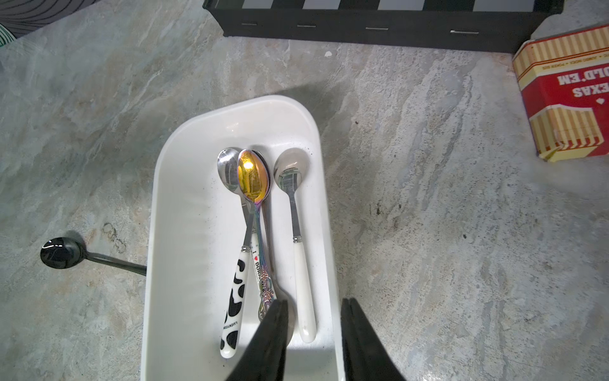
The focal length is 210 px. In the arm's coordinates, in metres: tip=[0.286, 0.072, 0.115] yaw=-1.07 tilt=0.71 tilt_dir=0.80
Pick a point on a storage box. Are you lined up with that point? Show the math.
Storage box: pixel (561, 65)
Where the gripper would land if lowered vertically: (327, 286)
Error right in the image: about 0.183 m
Error up in the image: about 0.154 m
Image right, in the arm's axes = (cos(yaw), sin(yaw)) = (cos(-1.07), sin(-1.07)) = (0.480, -0.877)
Image up, in the arm's axes = (-sin(yaw), cos(yaw)) = (0.877, 0.480)
Move = error right * image right + error up * image up = 0.183 * (0.480, -0.877) + 0.154 * (0.877, 0.480) = (0.223, -0.087) m
Target = tip + move = (0.286, 0.072) + (0.223, -0.087) = (0.509, -0.015) m
Distance to move = sqrt(0.223^2 + (-0.087)^2) = 0.239 m
Lined up (within 0.02 m)? 0.239 >= 0.02, so no
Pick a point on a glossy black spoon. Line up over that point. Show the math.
Glossy black spoon: pixel (64, 253)
Where the gripper would land if lowered vertically: (327, 286)
Error right in the image: about -0.362 m
Error up in the image: about 0.008 m
Image right, in the arm's axes = (cos(yaw), sin(yaw)) = (cos(-1.07), sin(-1.07)) = (0.480, -0.877)
Image up, in the arm's axes = (-sin(yaw), cos(yaw)) = (0.877, 0.480)
Move = error right * image right + error up * image up = -0.362 * (0.480, -0.877) + 0.008 * (0.877, 0.480) = (-0.167, 0.321) m
Target = tip + move = (0.286, 0.072) + (-0.167, 0.321) = (0.119, 0.393) m
Distance to move = sqrt((-0.167)^2 + 0.321^2) = 0.362 m
Lined up before moving (within 0.02 m)? 0.362 >= 0.02, so no
